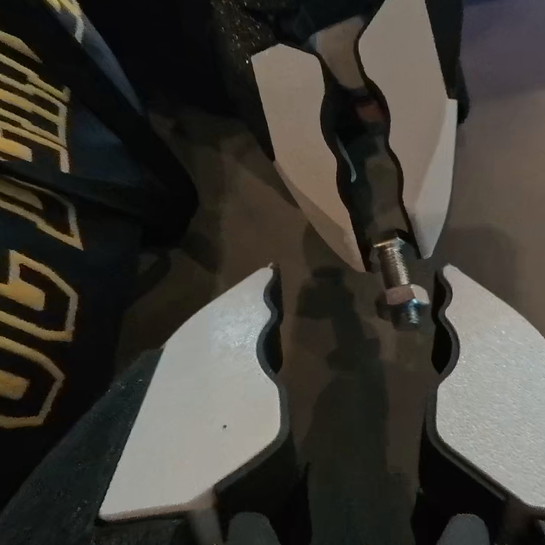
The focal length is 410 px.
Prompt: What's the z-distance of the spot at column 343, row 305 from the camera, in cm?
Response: Approx. 18.1 cm

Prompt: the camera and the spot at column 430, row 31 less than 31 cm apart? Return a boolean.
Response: True

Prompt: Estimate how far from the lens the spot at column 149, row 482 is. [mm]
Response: Approx. 67 mm

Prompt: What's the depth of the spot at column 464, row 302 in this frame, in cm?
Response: Approx. 9.7 cm

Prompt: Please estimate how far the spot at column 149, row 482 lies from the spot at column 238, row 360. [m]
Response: Approx. 0.029 m

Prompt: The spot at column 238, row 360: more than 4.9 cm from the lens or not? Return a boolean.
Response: True

